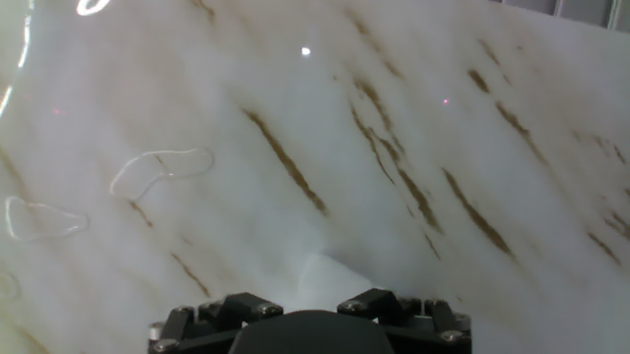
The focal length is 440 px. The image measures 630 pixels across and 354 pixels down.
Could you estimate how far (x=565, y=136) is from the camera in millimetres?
304

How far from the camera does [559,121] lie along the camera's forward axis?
30.4 centimetres

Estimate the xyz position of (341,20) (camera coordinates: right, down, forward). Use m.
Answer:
(0.016, -0.106, 0.309)

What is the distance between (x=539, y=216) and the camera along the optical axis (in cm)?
29.9

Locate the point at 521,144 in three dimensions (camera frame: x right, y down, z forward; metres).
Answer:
(0.138, -0.020, 0.303)

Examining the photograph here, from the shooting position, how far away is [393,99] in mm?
304

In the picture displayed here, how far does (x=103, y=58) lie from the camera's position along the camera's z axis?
0.997 feet

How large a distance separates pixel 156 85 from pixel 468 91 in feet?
0.698

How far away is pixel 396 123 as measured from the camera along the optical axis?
0.303 m

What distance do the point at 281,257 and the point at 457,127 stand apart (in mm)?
148

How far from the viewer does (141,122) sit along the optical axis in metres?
0.300

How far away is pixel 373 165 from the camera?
30.0 centimetres

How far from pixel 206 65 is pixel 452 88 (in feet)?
0.555

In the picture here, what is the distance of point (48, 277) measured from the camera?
0.951 ft

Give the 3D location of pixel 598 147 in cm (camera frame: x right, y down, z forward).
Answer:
(19.0, -1.8, 30.3)

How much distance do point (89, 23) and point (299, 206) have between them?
19.2cm

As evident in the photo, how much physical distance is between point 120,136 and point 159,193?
0.154 feet

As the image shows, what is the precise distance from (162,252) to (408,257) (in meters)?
0.162
